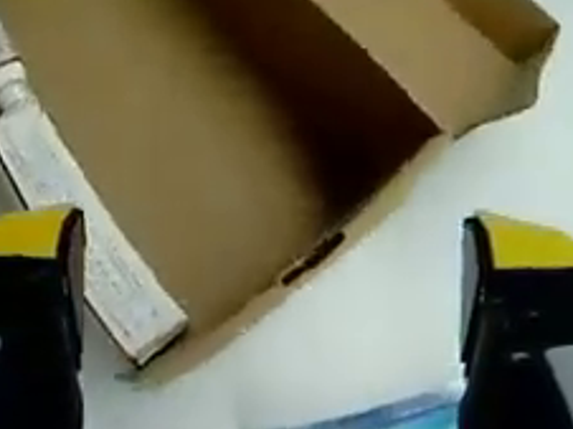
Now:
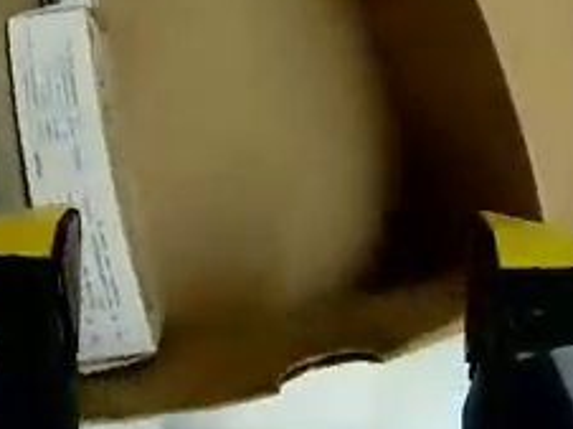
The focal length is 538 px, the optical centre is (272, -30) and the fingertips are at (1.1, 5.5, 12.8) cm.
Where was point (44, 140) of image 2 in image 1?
[40, 193]
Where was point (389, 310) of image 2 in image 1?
[346, 222]
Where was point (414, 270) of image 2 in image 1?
[352, 198]
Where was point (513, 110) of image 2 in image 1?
[389, 77]
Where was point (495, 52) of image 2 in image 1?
[357, 43]
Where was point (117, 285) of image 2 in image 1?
[138, 278]
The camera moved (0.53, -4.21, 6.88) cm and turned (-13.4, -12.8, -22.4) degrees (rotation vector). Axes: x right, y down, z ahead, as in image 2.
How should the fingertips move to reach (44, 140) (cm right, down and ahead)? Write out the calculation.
In image 1: (40, 193)
Lens distortion: large, but it mostly cancels out here
With the camera's turn undone = (40, 193) rotated by (13.4, 12.8, 22.4) degrees = (142, -21)
Shift in y = -21 - 140 = -161 px
Pixels from centre = -21 - (-30) = 9 px
Depth = (focal length * move down - pixels from centre * move ahead) / shift = (538 * (-4.21) - 9 * 6.88) / (-161) = (-2264.98 - 61.92) / (-161) = -2326.9 / (-161) = 14.5 cm
Right of the camera ~ -6.8 cm
Down from the camera ~ 5.1 cm
Offset = (right, down, depth) - fingertips = (-6.8, 5.1, 14.5) - (1.1, 5.5, 12.8) = (-7.9, -0.4, 1.7) cm
If I closed now, would that point be between the fingertips? no
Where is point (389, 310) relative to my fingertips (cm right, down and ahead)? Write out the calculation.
In image 1: (346, 222)
Lens distortion: too large to triangulate
Depth by eye ~ 14.5 cm
Right of the camera ~ 3.7 cm
Down from the camera ~ 10.9 cm
Offset = (right, down, depth) - fingertips = (3.7, 10.9, 14.5) - (1.1, 5.5, 12.8) = (2.6, 5.4, 1.7) cm
If I closed now, would that point be between the fingertips? no
